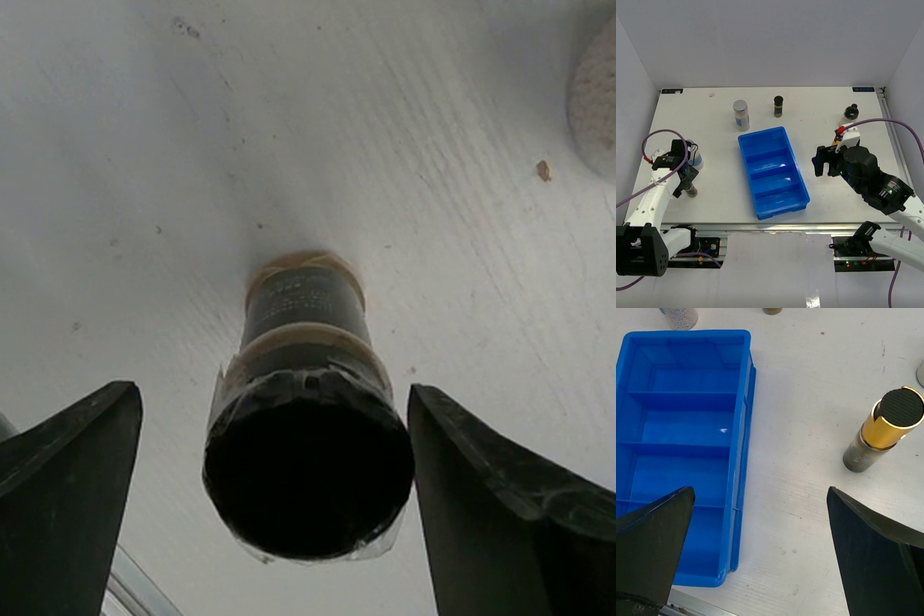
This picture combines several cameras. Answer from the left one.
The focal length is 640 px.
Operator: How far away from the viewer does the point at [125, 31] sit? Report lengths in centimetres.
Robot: 19.0cm
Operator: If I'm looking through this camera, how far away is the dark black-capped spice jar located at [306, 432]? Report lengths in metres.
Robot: 0.121m
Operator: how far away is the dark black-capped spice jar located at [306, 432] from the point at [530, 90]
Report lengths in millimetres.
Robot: 137mm
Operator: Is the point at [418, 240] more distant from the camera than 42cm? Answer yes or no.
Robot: No
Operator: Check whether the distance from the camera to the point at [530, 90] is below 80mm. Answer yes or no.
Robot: No
